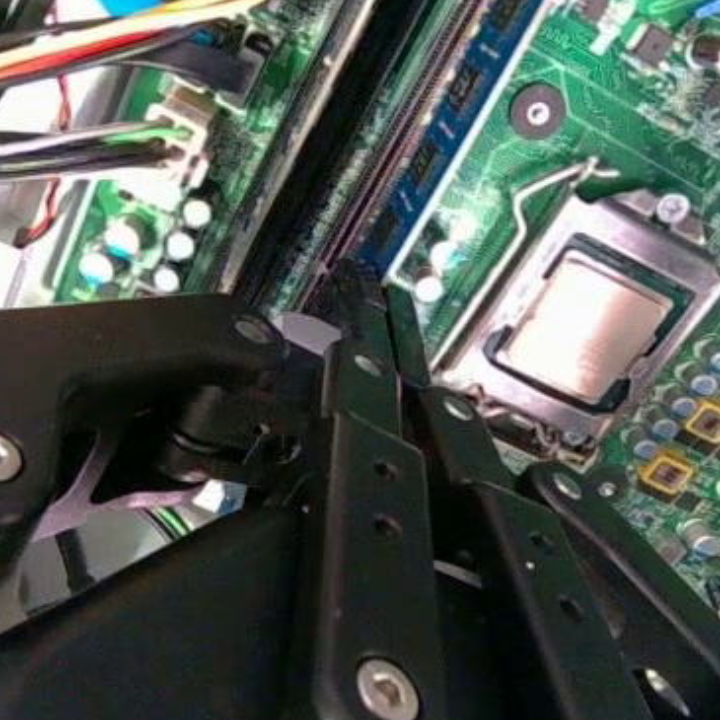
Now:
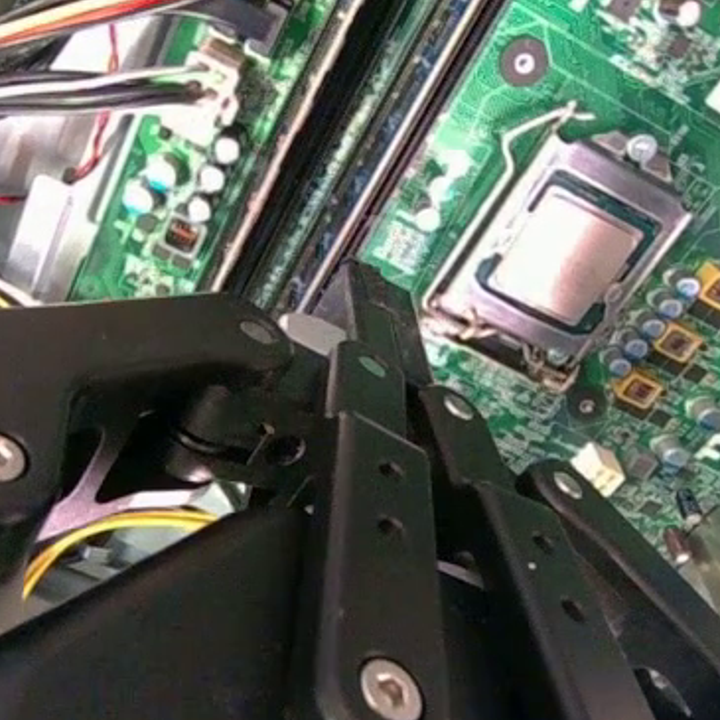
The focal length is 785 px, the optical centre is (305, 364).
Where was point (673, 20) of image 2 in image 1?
[710, 65]
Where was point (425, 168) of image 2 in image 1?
[425, 231]
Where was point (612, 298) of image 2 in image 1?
[637, 374]
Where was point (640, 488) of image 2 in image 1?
hidden
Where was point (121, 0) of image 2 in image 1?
[63, 49]
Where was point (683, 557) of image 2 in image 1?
hidden
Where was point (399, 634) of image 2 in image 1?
on the gripper
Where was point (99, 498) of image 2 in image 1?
on the gripper
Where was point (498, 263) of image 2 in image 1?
[508, 336]
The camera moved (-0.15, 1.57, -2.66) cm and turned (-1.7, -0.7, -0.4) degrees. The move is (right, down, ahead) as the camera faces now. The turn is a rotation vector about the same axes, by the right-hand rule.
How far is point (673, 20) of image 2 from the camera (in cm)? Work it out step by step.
Match in image 1: (710, 65)
Lens distortion: small
With the camera's turn undone = (710, 65) rotated by (1.7, 0.7, 0.4) degrees = (729, 39)
Shift in x = 729 - 673 = 56 px
Pixels from centre = 729 - 305 = 424 px
Depth = (focal length * move right - pixels from centre * move ahead) / shift = (785 * (-0.15) - 424 * (-2.66)) / 56 = (-117.75 - (-1127.84)) / 56 = 1010.09 / 56 = 18.0 cm
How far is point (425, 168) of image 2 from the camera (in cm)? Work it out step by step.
Match in image 1: (425, 231)
Lens distortion: small
With the camera's turn undone = (425, 231) rotated by (1.7, 0.7, 0.4) degrees = (437, 208)
Shift in y = 208 - 168 = 40 px
Pixels from centre = 208 - 364 = -156 px
Depth = (focal length * move down - pixels from centre * move ahead) / shift = (785 * 1.57 - (-156) * (-2.66)) / 40 = (1232.45 - 414.96) / 40 = 817.49 / 40 = 20.4 cm
